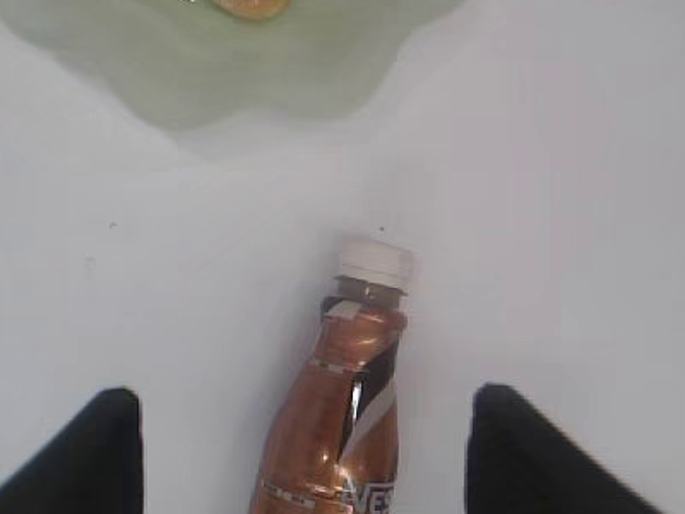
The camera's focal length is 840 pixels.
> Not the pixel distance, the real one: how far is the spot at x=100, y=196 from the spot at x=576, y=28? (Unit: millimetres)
The distance separating the spot at x=100, y=196 and the spot at x=576, y=28 is roughly 236 mm.
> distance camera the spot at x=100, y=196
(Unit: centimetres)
Measured from the camera, the spot at x=100, y=196 is 38.4 cm away.
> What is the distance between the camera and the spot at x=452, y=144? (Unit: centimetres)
The camera is separated from the spot at x=452, y=144 by 39.8 cm.
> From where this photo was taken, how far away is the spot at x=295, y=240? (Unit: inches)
The distance between the lens and the spot at x=295, y=240 is 15.4 in.
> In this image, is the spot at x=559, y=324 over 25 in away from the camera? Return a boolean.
False
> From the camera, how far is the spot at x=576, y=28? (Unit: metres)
The spot at x=576, y=28 lies at roughly 0.402 m from the camera.
